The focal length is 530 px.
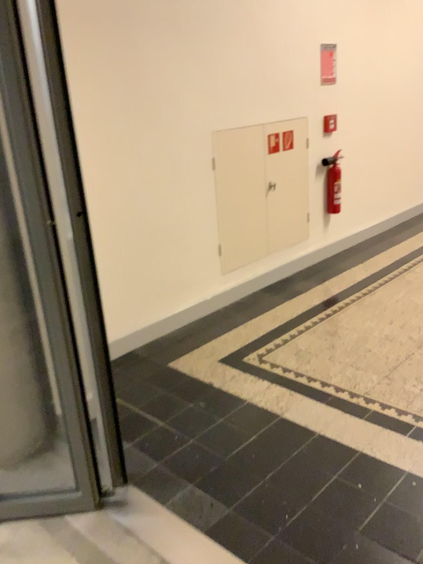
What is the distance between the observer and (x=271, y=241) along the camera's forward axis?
419 centimetres

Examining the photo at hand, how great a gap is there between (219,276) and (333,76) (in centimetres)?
197

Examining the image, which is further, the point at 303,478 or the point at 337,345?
the point at 337,345

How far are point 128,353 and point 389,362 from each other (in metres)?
1.50

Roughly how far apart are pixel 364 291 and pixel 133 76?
2.20 meters

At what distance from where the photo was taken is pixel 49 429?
2.17m

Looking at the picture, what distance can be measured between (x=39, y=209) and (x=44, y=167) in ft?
0.44

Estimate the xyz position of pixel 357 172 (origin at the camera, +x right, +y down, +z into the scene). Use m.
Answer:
(1.35, -1.01, 4.92)

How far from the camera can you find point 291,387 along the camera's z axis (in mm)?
2734

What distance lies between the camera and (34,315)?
176 centimetres

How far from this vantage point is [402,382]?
266cm

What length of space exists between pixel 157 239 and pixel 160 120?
71 cm

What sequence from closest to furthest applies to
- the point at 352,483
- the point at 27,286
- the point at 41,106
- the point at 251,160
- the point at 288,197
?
the point at 41,106 → the point at 27,286 → the point at 352,483 → the point at 251,160 → the point at 288,197

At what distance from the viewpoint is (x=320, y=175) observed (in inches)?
178

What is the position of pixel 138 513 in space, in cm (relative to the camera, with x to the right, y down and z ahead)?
(-27, 85, 196)

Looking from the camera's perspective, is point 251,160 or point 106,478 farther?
point 251,160

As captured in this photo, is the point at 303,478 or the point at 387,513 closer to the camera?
the point at 387,513

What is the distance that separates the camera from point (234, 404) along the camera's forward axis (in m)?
2.61

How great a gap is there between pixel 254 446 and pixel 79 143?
1.78m

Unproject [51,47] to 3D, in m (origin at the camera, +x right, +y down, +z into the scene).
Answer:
(-0.65, -0.95, 2.13)

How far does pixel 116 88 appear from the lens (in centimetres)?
288

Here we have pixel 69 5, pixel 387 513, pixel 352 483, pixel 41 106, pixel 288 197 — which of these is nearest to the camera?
pixel 41 106

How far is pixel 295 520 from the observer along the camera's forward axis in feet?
6.17
